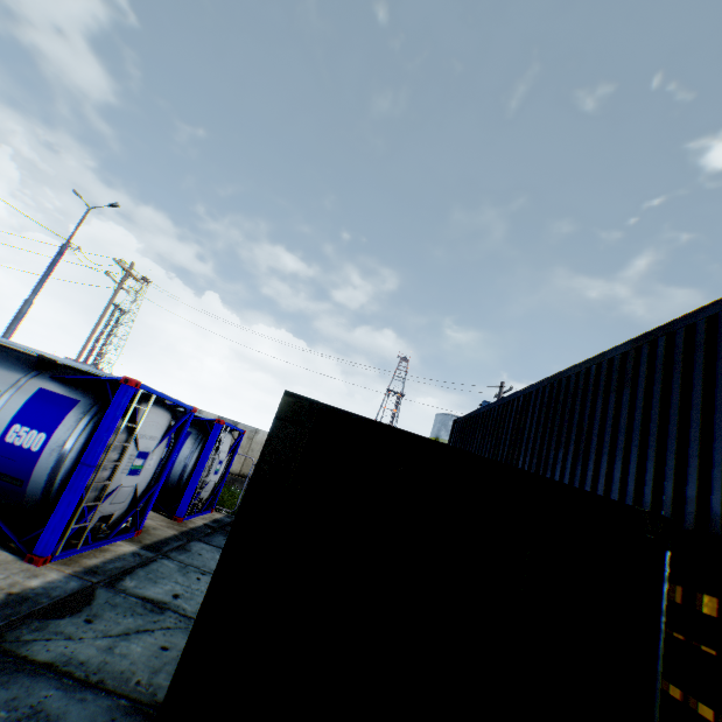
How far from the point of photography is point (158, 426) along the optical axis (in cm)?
777

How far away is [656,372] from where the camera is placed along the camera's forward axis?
5210 millimetres

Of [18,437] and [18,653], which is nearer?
[18,653]

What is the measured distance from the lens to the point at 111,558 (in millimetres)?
6601

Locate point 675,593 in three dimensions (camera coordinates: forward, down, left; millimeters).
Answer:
(3819, 2389, -3227)

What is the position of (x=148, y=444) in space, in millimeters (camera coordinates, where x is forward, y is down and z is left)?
(7469, 1705, 4284)

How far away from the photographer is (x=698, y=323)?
4.79 meters

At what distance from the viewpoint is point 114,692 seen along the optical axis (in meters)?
3.60

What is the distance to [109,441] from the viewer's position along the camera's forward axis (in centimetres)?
644

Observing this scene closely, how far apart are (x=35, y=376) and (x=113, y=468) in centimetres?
214

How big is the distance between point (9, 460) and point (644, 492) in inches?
365

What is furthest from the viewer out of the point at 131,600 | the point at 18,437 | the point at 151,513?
the point at 151,513

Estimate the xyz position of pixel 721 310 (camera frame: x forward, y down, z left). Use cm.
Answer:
(451, -59, -431)

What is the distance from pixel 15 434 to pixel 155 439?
7.26 feet

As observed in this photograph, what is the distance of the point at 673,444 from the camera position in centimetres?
455

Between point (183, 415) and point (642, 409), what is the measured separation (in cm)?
885

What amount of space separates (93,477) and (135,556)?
1900mm

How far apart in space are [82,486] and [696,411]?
339 inches

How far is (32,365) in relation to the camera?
678 centimetres

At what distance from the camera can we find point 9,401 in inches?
245

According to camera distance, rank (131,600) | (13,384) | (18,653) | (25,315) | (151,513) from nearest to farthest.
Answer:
1. (18,653)
2. (131,600)
3. (13,384)
4. (151,513)
5. (25,315)

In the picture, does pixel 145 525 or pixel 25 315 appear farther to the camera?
pixel 25 315

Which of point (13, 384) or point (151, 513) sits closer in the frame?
point (13, 384)
